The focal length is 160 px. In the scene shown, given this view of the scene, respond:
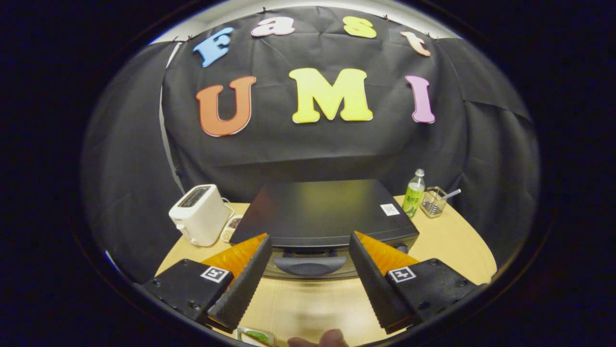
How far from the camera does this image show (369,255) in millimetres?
95

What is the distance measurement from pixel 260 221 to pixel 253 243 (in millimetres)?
145

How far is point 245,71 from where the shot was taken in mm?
486

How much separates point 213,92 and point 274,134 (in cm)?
41.1

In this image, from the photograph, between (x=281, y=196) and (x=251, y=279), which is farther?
(x=281, y=196)

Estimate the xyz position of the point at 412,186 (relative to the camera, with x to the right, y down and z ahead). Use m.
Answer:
(0.320, 0.038, 0.418)

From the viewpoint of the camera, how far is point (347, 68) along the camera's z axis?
50.3cm

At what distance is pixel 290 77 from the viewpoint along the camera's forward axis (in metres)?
0.525

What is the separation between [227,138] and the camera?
0.600m

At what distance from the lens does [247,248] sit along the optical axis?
10.6 centimetres

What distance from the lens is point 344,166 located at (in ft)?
2.160

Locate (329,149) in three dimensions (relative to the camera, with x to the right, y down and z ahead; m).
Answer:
(0.071, -0.127, 0.637)

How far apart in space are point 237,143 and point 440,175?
3.627 ft

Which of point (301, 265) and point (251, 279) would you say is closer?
point (251, 279)

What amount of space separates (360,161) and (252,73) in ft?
2.192

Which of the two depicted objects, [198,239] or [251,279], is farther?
[198,239]

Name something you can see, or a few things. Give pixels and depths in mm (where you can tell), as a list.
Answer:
- table [452,241]
- toaster oven [317,207]: 293 mm

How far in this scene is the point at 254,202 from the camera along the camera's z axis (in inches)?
12.45
